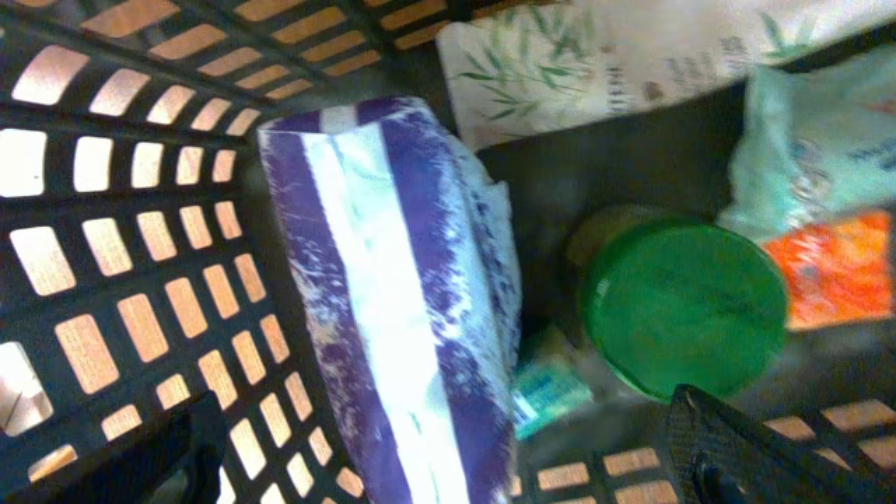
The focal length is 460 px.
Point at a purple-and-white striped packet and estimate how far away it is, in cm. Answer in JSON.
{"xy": [399, 308], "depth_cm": 13.3}
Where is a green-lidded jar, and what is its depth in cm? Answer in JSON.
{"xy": [685, 311], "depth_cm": 16.0}
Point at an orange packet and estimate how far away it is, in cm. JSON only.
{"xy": [839, 266], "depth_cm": 20.4}
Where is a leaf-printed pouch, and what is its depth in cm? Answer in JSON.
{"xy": [616, 63], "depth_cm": 18.1}
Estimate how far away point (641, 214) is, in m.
0.19
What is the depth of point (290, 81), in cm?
20.4
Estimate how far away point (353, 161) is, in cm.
12.6
